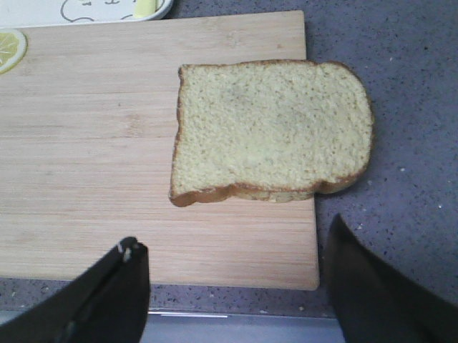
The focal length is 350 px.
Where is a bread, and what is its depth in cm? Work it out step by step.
Location: (277, 130)
Edge pixels: (176, 135), (372, 127)
Size in pixels = sqrt((372 - 176)^2 + (135 - 127)^2) = 196 px
Actual size: about 13.9 cm
Distance from the camera = focal length * actual size / size in pixels = 350 * 13.9 / 196 = 24.8 cm
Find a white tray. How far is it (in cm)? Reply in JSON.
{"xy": [18, 13], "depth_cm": 39.2}
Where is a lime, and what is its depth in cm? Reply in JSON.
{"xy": [13, 42], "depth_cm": 34.6}
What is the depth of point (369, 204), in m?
0.255
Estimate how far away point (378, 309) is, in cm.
7.7
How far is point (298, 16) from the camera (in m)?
0.319
